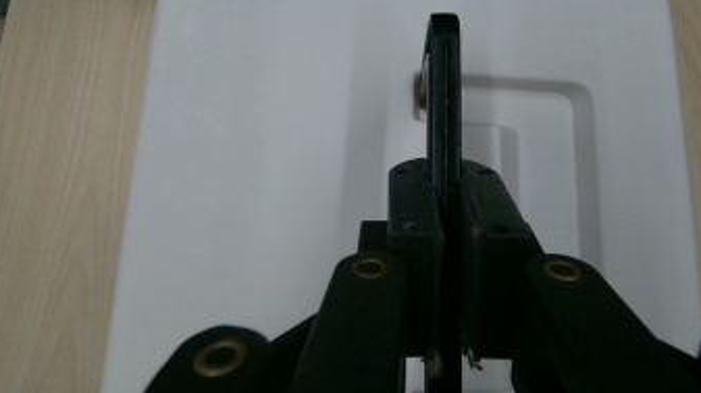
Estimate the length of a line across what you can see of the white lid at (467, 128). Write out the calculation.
Real size ≈ 17.0 cm
Edges: (133, 164), (679, 106)
Apparent size = √((679 − 133)² + (164 − 106)²) = 549 px
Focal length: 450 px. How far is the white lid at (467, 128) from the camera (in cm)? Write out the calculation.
Distance = focal length × real size ÷ apparent size = 450 × 17.0 ÷ 549 = 13.9 cm
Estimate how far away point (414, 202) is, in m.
0.087
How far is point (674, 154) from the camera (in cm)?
14.7
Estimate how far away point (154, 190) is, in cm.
12.2
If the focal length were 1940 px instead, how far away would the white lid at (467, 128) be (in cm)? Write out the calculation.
Distance = focal length × real size ÷ apparent size = 1940 × 17.0 ÷ 549 = 60.1 cm
